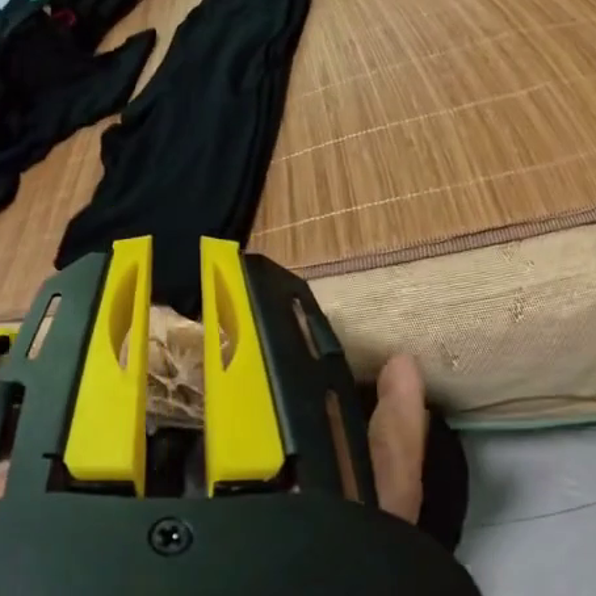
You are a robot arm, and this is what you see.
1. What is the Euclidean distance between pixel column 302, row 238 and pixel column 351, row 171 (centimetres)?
7.2 cm
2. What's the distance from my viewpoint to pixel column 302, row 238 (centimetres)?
30.2 cm
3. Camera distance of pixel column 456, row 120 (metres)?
0.288 m
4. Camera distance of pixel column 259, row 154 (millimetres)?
334 mm
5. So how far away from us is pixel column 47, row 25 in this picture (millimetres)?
513 mm
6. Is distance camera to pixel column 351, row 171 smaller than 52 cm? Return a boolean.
True
